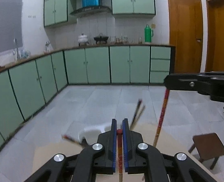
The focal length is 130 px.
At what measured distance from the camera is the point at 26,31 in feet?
5.698

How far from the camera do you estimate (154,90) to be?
6.799 feet

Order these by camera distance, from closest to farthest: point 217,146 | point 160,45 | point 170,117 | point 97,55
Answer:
point 217,146 → point 170,117 → point 160,45 → point 97,55

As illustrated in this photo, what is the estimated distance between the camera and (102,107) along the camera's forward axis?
1689 mm

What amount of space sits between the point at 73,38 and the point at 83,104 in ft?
5.691

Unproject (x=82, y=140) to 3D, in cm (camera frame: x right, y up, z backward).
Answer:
(-8.6, -14.5, -33.7)

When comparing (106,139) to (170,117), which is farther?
(170,117)

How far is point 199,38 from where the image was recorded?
2.158m

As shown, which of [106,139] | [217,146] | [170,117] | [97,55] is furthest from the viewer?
[97,55]

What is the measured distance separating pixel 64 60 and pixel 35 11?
4.273ft

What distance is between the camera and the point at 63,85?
2353 mm

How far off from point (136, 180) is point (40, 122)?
1.495 m

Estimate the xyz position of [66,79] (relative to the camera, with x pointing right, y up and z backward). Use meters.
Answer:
(-0.955, 0.233, -2.477)

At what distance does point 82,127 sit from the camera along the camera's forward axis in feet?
4.362

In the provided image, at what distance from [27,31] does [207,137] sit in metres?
2.994

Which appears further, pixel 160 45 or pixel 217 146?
pixel 160 45

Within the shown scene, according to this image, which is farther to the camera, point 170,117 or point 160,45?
point 160,45

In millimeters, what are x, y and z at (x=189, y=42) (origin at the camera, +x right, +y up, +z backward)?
(1736, 1096, -2262)

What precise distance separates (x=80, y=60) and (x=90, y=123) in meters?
1.386

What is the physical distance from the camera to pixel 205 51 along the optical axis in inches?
86.89

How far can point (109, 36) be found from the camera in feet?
8.136

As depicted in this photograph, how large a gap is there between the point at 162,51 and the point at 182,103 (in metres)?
0.967

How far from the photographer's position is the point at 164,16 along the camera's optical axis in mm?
2137
